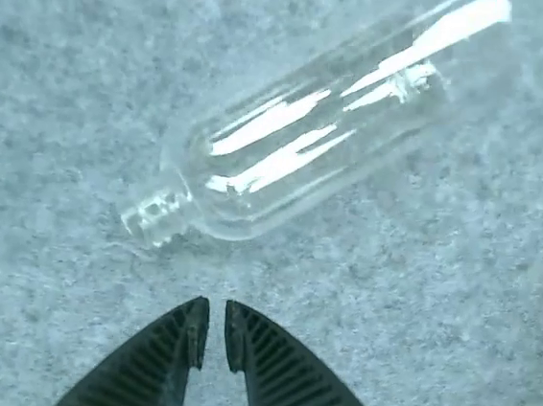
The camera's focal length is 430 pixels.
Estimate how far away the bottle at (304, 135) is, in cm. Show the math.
Actual span ≈ 14.2 cm
Opposite edges: (129, 231), (506, 26)
Span in pixels = √((506 - 129)² + (231 - 26)²) = 429 px
Distance = focal length · actual span / span in pixels = 430 · 14.2 / 429 = 14.2 cm
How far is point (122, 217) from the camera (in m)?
0.140
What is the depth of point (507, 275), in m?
0.171
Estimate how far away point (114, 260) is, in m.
0.144
